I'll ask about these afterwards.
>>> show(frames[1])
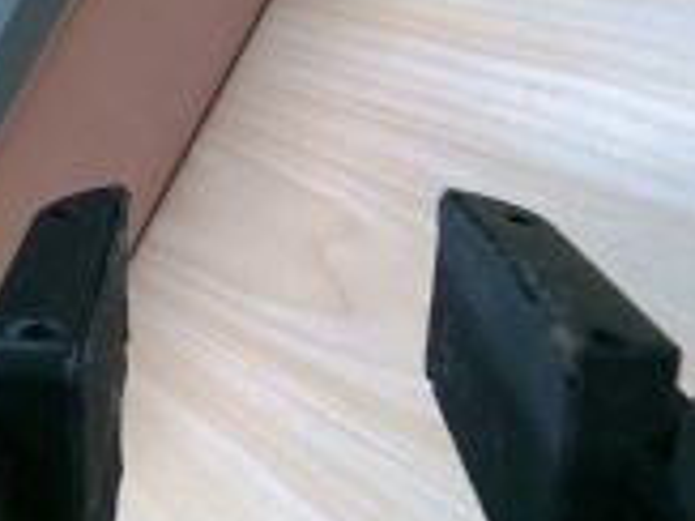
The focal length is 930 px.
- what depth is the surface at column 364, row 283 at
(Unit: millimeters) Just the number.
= 259
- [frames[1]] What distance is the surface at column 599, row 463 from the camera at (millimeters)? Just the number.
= 77
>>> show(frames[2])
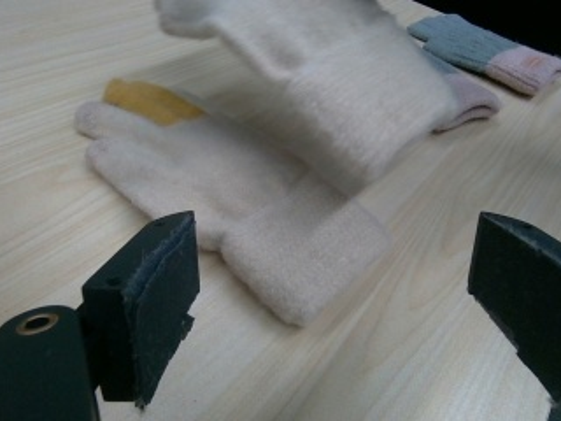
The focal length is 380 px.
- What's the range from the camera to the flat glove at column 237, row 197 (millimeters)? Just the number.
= 196
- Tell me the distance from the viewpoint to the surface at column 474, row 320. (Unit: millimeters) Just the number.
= 177
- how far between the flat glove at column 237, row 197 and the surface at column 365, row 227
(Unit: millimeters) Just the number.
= 67
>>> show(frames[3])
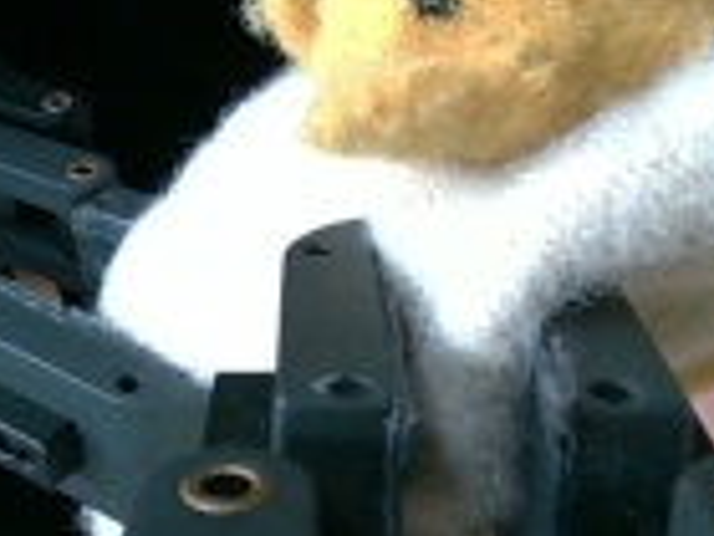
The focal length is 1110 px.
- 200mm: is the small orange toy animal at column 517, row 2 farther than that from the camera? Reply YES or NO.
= NO
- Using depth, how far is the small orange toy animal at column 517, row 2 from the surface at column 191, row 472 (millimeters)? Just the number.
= 51
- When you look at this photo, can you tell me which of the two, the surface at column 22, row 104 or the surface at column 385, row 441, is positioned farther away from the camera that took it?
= surface at column 22, row 104
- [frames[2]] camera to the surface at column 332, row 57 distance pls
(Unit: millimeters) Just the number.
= 163
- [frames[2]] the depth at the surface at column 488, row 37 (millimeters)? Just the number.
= 382
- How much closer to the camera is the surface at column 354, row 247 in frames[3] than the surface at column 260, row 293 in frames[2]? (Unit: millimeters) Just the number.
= 58
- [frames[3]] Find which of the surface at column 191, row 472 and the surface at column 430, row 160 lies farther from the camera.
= surface at column 430, row 160
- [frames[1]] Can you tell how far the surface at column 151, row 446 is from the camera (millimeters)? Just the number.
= 281
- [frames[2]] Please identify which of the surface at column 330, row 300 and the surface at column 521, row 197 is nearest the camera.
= surface at column 330, row 300
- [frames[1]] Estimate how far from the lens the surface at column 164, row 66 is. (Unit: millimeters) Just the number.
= 291
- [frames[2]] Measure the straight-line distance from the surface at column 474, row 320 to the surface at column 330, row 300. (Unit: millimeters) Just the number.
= 74
